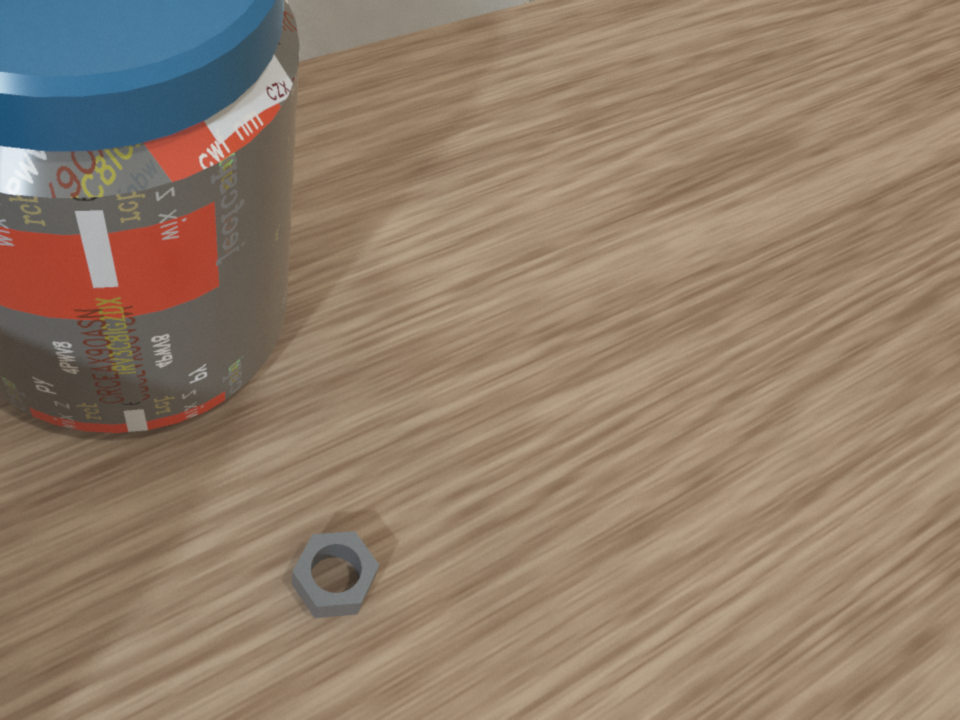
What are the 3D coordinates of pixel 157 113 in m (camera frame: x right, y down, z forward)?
(-0.049, -0.037, 0.144)

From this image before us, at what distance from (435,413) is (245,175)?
0.298 feet

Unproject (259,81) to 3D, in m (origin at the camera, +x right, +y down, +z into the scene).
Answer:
(-0.038, -0.047, 0.163)

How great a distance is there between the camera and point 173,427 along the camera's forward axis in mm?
224

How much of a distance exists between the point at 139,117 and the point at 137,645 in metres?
0.111

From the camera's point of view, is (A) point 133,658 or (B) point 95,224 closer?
(B) point 95,224

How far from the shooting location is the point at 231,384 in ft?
0.721

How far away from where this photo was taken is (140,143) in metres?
0.150

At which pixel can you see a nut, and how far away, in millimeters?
(346, 551), 211 millimeters

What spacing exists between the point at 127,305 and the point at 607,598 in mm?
124

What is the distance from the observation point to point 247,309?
0.201 m

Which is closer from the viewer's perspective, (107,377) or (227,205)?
(227,205)

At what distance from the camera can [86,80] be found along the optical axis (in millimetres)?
135

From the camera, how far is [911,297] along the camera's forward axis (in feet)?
0.961

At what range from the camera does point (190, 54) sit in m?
0.142

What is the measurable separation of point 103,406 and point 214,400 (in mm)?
25

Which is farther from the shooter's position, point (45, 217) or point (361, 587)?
point (361, 587)

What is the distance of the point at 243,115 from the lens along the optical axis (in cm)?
16.0
